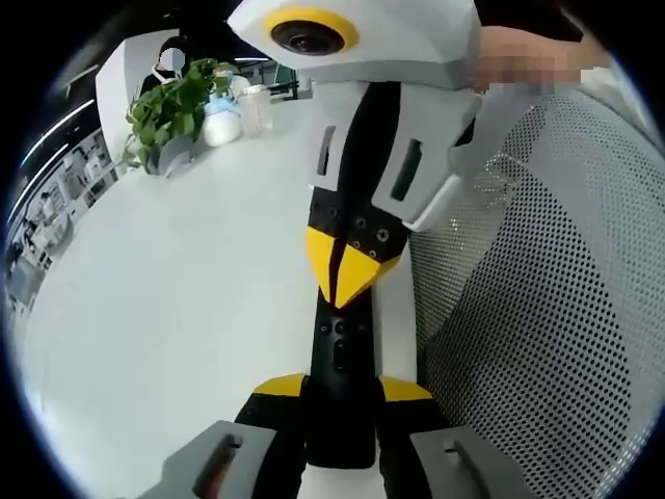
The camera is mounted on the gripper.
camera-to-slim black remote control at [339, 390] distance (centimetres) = 10.5
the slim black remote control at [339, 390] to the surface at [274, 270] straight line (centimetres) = 11.6
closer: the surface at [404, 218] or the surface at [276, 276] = surface at [404, 218]
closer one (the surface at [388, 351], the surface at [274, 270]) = surface at [388, 351]
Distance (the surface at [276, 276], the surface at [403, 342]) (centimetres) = 11.4
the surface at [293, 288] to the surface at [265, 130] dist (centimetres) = 49.9
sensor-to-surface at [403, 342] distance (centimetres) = 14.1
